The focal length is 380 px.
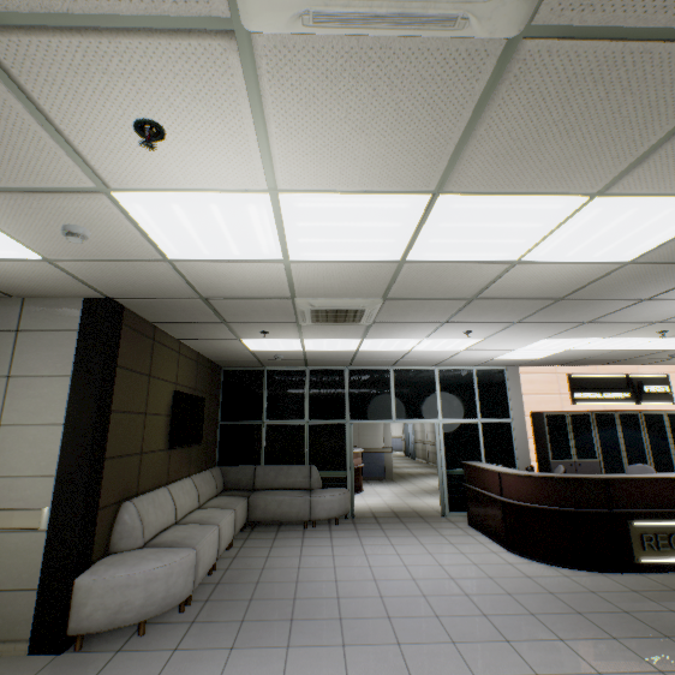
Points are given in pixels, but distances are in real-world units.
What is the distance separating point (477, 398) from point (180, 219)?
819 centimetres

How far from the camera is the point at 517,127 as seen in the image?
6.02 feet

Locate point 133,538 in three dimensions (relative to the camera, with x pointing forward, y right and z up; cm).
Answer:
(425, -225, -222)

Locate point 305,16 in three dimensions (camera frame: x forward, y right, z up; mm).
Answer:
(1253, -107, 1071)

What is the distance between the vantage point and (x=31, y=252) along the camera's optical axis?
3.03m

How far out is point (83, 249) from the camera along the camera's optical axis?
9.80ft

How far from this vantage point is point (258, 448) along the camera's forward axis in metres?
8.67

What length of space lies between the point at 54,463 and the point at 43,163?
3.02 meters

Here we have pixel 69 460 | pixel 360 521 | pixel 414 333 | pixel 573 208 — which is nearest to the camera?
pixel 573 208

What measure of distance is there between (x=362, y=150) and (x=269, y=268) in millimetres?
1665

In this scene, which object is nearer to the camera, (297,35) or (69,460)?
(297,35)

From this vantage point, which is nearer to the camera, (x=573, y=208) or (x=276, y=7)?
(x=276, y=7)

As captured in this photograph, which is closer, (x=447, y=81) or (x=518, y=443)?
(x=447, y=81)

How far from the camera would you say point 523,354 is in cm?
787

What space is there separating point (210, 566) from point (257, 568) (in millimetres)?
720

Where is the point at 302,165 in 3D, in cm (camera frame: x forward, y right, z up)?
(206, -19, 94)

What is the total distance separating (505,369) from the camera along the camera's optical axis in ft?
30.6

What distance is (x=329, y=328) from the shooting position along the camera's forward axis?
5.56 meters

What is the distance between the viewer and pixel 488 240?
9.74 feet

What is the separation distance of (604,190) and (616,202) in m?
0.19

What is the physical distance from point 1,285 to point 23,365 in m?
0.84

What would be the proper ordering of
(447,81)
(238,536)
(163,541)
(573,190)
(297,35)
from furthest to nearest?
(238,536) > (163,541) > (573,190) > (447,81) > (297,35)

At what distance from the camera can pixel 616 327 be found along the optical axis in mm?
5713
